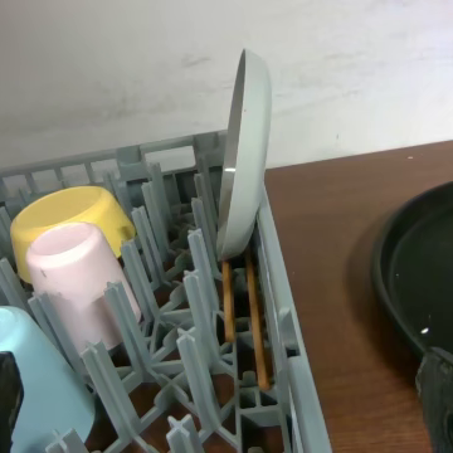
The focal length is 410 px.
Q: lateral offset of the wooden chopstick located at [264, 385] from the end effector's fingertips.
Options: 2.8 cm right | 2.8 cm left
2.8 cm right
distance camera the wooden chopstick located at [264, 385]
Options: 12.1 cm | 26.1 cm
26.1 cm
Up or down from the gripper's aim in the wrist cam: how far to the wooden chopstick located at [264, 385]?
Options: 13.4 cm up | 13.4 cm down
13.4 cm down
